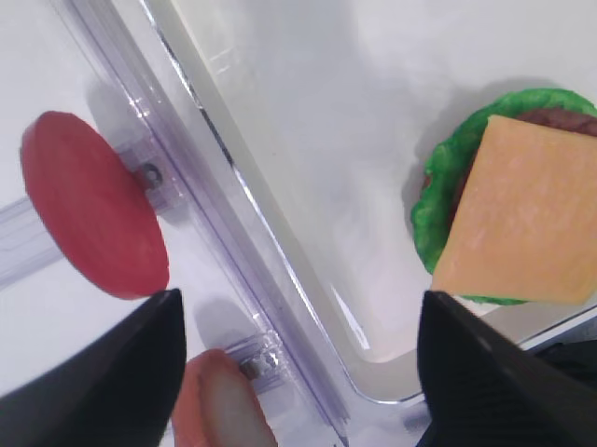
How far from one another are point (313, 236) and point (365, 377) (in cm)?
10.3

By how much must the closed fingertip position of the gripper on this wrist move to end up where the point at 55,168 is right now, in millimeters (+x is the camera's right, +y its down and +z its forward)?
(-79, -39, 26)

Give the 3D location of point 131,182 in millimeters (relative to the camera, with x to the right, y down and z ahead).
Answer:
(-78, -9, 213)

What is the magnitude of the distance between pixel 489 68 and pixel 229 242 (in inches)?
6.31

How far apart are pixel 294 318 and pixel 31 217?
147 millimetres

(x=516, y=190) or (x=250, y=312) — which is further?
(x=250, y=312)

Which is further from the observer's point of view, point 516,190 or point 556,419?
point 516,190

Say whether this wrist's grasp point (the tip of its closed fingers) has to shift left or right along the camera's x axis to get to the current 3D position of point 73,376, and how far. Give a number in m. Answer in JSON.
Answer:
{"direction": "left", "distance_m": 0.039}

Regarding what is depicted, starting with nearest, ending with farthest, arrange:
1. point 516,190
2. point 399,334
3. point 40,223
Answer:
point 516,190 < point 40,223 < point 399,334

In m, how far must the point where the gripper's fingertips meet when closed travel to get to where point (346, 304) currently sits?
0.154

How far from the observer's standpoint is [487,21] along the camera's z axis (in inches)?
8.82

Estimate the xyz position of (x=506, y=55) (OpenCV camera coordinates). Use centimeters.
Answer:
(10.4, -7.4, 23.1)

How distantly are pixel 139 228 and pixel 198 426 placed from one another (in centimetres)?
8.4

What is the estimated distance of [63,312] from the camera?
0.799ft

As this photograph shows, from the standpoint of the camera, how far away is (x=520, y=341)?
28.4 cm

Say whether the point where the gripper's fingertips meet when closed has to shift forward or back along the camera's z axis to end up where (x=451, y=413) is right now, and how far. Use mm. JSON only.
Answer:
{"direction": "back", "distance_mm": 21}

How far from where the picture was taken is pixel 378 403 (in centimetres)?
27.6

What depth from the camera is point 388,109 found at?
23.2cm

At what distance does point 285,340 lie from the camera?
26.9cm

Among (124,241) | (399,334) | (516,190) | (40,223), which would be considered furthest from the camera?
(399,334)

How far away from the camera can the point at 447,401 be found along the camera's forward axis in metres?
0.101

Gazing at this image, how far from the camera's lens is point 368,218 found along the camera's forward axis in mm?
252

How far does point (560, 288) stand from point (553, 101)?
0.297 ft

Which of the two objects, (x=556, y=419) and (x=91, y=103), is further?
(x=91, y=103)

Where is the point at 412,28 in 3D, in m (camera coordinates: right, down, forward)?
(0.054, -0.084, 0.220)

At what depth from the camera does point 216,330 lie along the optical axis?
262 millimetres

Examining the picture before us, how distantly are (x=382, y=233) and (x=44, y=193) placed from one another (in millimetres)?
171
